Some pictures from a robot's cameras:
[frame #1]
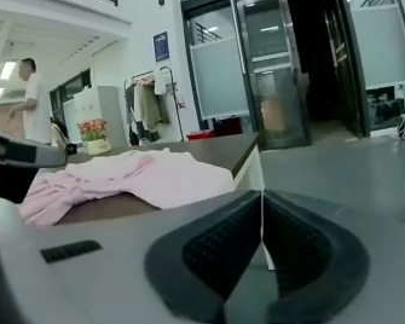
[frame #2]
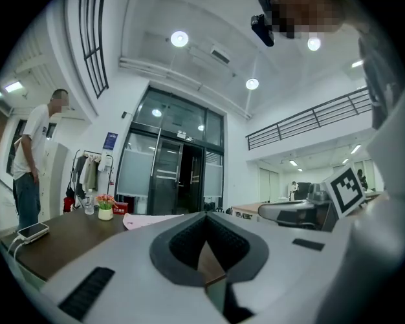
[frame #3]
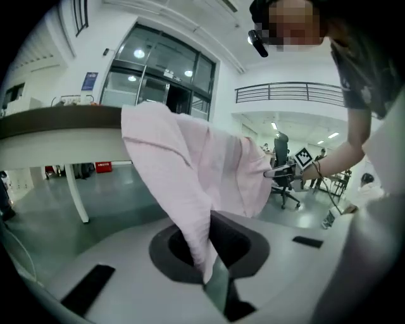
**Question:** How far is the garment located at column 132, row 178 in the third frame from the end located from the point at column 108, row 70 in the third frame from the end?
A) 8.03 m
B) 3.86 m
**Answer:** B)

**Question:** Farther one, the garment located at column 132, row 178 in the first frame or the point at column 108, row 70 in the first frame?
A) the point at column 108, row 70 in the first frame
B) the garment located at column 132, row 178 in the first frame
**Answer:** A)

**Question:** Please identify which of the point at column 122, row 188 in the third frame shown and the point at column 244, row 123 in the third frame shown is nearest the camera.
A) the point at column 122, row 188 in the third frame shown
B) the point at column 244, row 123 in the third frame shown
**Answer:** A)

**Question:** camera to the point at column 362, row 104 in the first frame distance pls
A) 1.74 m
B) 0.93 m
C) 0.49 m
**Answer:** A)

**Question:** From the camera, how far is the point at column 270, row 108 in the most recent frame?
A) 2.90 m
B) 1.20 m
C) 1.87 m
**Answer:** A)

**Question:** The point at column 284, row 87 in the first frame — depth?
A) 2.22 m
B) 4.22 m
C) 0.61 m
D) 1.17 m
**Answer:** A)

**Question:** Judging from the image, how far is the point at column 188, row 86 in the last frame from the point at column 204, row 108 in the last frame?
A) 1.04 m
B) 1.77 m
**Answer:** A)

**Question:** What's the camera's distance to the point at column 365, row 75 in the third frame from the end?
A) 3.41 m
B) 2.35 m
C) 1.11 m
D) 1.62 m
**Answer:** D)

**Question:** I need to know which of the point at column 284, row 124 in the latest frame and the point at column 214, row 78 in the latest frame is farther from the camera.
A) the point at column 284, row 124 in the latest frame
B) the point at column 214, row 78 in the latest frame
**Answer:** A)

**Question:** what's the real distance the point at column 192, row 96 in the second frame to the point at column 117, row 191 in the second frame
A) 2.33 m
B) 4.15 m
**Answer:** B)

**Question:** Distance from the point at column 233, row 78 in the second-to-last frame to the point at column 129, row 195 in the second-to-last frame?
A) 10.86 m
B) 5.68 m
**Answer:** B)

